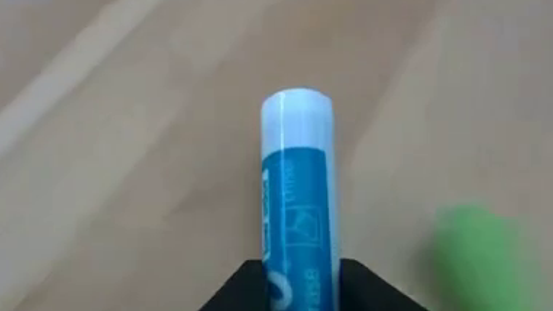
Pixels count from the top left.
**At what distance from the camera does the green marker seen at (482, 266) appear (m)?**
Maybe 0.109 m.

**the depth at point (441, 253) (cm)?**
The camera is 11.7 cm from point (441, 253).

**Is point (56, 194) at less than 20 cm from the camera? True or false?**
True

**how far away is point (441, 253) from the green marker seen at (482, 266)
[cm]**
About 1.0 cm.

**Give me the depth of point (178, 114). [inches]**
I'd estimate 5.5 in.

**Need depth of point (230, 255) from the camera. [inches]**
Somewhere near 4.7 in.

